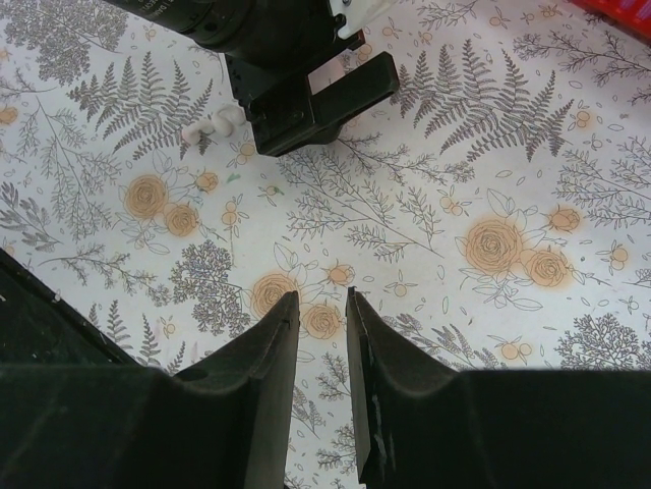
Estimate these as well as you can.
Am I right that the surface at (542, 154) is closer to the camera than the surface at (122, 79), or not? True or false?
true
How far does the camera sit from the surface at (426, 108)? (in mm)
324 millimetres
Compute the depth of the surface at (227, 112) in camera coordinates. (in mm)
335 millimetres
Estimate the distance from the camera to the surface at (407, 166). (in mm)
319 millimetres
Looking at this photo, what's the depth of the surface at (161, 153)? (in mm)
352 millimetres
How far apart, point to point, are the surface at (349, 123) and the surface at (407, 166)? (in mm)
61 millimetres
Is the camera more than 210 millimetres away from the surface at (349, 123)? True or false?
true
